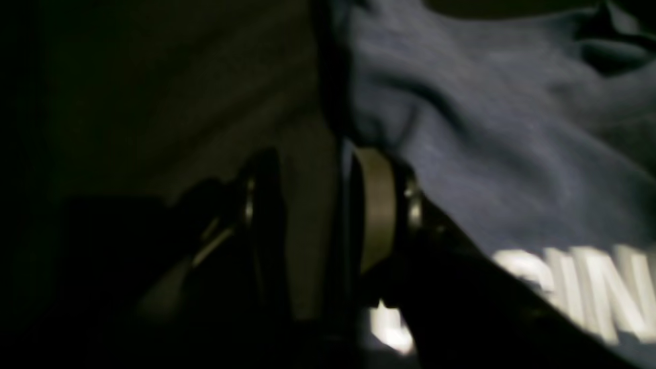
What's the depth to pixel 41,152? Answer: 185 millimeters.
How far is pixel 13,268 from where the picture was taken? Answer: 170 millimeters.
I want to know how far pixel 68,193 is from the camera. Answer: 181 millimeters.
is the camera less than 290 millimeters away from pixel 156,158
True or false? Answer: True.
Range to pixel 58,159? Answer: 185 millimeters.
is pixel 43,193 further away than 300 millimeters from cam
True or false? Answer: False.
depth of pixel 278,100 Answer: 205 millimeters.
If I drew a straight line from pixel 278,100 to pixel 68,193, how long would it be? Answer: 117 millimeters.
